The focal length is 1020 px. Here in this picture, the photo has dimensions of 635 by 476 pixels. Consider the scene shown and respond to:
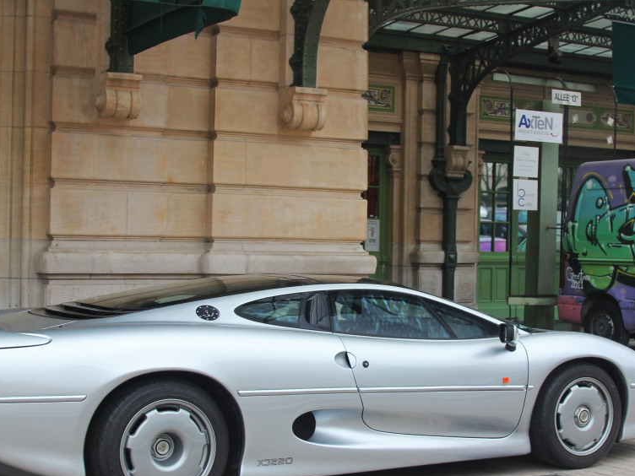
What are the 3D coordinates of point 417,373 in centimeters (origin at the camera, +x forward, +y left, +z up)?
(602, -60, -81)

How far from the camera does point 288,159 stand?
10666 mm

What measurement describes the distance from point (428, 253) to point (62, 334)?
10979 mm

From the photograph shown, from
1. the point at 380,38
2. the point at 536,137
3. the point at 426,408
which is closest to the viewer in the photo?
the point at 426,408

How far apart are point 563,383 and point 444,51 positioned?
10.1m

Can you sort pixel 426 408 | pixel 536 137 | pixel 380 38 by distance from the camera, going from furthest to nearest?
pixel 380 38, pixel 536 137, pixel 426 408

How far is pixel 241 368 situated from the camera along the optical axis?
216 inches

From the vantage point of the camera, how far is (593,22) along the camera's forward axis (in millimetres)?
15486

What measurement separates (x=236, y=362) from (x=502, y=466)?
2.27m

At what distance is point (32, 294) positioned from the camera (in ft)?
32.6

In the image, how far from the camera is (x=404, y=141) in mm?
16050

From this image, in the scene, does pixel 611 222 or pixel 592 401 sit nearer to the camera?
pixel 592 401

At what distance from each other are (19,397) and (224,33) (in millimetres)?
6198

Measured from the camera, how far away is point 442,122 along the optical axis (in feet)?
52.4

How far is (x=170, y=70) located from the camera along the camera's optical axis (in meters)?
10.3

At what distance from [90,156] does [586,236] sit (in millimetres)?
7524

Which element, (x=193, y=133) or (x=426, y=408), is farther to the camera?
(x=193, y=133)

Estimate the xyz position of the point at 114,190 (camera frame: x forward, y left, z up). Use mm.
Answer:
(10084, 1987, 467)

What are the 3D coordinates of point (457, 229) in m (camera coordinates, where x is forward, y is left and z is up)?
(16.30, -2.26, 0.14)

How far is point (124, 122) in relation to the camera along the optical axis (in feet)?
32.9

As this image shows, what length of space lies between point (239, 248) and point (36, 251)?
1966mm

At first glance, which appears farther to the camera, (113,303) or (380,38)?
(380,38)

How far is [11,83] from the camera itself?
396 inches
